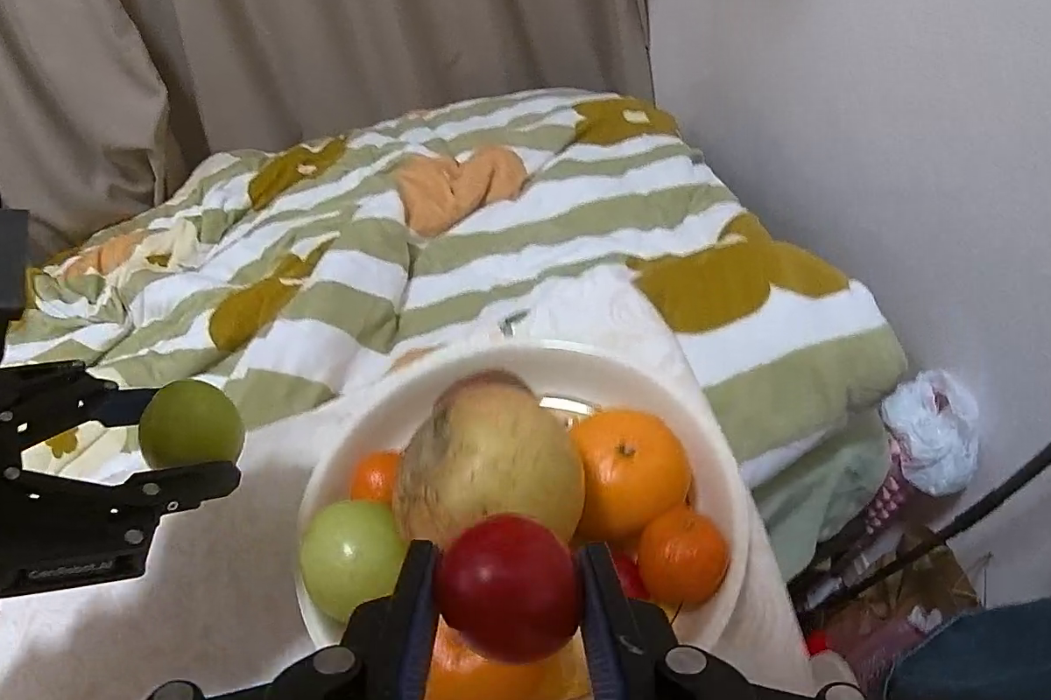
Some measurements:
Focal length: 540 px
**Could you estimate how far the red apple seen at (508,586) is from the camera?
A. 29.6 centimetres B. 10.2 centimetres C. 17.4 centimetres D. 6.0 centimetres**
B

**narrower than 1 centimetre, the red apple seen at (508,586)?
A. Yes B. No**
B

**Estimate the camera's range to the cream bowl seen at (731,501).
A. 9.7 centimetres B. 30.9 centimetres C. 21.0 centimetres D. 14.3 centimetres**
C

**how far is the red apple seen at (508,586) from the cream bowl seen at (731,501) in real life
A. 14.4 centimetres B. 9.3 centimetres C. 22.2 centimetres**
A

